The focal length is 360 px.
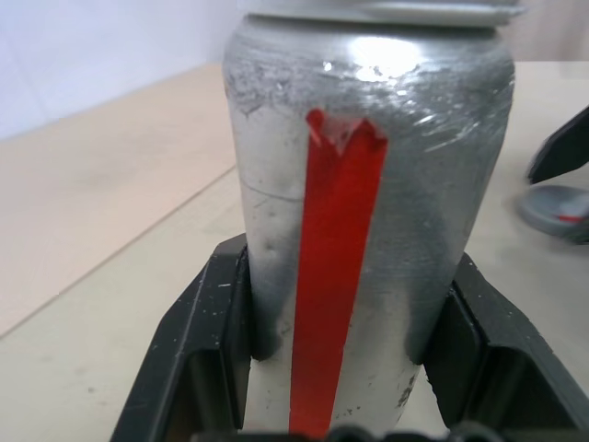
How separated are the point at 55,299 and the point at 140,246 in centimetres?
6.2

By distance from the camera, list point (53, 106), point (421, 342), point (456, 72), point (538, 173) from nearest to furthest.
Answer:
point (456, 72) < point (421, 342) < point (538, 173) < point (53, 106)

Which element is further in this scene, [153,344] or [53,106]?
[53,106]

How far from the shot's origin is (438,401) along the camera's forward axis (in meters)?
0.075

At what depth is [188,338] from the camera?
6.0 centimetres

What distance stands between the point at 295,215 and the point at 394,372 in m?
0.042

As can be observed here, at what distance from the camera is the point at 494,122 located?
0.056m

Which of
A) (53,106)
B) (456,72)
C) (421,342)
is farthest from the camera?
(53,106)

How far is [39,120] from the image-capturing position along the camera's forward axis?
53.1 centimetres

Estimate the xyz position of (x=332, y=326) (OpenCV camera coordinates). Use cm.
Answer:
(0.7, 1.8, 6.4)

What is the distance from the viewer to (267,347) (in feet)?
0.256

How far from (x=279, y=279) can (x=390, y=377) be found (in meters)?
0.034

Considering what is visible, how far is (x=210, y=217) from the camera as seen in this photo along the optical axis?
28.2 centimetres

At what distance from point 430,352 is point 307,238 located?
4.3 centimetres

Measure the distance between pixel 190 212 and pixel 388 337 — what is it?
0.248 metres

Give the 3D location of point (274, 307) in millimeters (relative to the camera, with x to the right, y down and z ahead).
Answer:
(-4, 16, 69)

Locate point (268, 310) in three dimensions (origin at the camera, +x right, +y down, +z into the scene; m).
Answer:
(-0.005, 0.017, 0.071)

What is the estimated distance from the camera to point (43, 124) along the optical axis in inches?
21.34

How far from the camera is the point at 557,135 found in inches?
9.11

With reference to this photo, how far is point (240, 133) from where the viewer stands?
6.0 cm

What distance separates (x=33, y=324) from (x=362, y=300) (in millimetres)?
224

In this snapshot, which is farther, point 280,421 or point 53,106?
point 53,106
